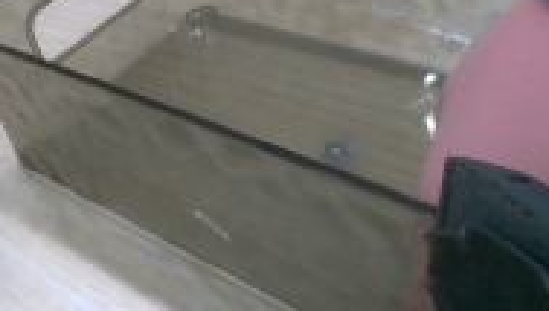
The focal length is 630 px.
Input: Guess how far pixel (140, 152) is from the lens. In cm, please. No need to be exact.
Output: ~21 cm
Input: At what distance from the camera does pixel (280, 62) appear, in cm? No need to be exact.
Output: ~33 cm
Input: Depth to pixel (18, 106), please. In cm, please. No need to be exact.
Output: ~24 cm
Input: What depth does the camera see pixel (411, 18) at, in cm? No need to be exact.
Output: ~31 cm
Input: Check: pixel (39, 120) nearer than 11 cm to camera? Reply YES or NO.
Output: NO
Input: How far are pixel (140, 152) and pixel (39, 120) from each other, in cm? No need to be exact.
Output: ~6 cm
